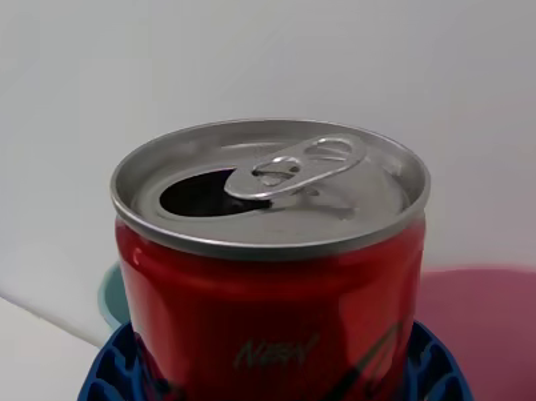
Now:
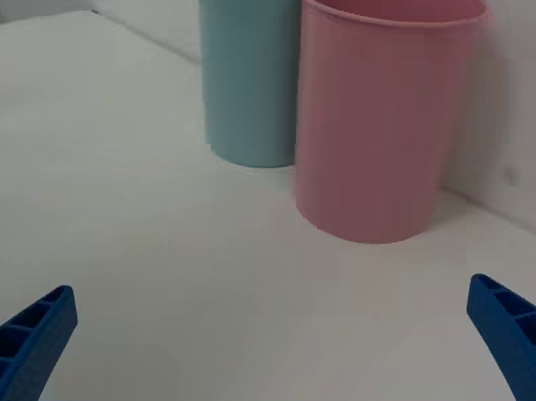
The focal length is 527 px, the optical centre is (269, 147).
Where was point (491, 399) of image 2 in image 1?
out of view
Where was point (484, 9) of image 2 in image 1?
out of view
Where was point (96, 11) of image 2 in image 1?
out of view
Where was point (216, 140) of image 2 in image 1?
out of view
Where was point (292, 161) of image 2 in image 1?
out of view
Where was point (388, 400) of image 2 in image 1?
out of view
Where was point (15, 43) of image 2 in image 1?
out of view
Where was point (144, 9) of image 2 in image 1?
[52, 292]
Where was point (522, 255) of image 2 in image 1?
out of view
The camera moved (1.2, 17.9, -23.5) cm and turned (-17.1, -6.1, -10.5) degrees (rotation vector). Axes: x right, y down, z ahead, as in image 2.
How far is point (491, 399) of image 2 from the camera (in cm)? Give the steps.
In image 1: out of view, so can't triangulate
Depth by eye ~ 35.5 cm
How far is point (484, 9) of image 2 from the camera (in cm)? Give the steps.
In image 1: out of view, so can't triangulate
Depth by eye ~ 43.8 cm
